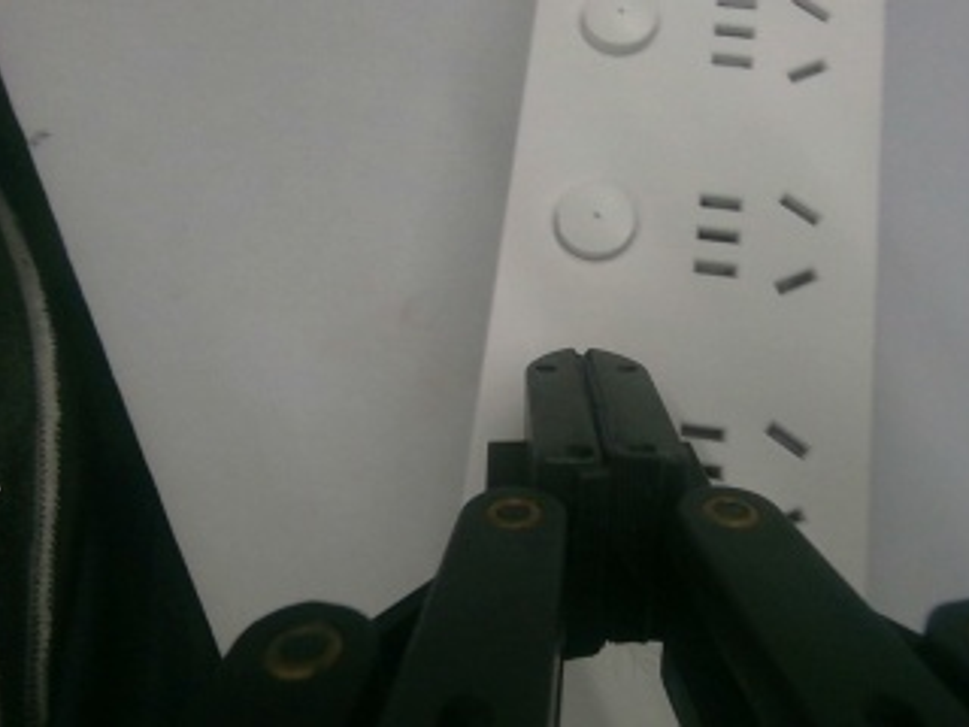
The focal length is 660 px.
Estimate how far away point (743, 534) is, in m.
0.07
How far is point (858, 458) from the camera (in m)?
0.11
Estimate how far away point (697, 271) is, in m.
0.12
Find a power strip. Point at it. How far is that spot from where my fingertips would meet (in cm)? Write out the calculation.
Where the fingertips would meet: at (559, 401), depth ≈ 11.2 cm
Power strip: at (688, 246), depth ≈ 11.8 cm
Ahead = object depth - fingertip depth = 11.8 - 11.2 = 0.6 cm
Right of the fingertips ≈ 2.4 cm
Down from the fingertips ≈ -2.7 cm
Straight-line distance = sqrt(ahead^2 + right^2 + down^2) = sqrt(0.6^2 + 2.4^2 + (-2.7)^2) = 3.7 cm
